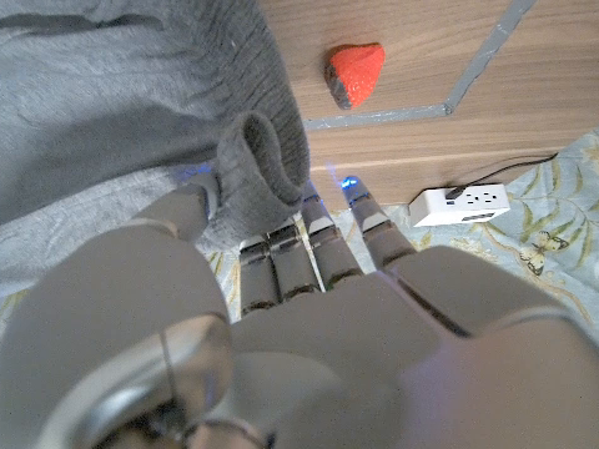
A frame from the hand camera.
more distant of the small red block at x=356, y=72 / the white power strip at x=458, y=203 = white power strip
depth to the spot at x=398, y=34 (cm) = 24.1
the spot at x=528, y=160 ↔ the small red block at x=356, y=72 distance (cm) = 36.6
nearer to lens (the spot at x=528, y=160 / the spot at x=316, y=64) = spot at x=316, y=64
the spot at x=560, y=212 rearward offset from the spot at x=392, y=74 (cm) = 27.9
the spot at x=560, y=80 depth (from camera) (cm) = 30.5
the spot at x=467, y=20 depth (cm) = 23.7
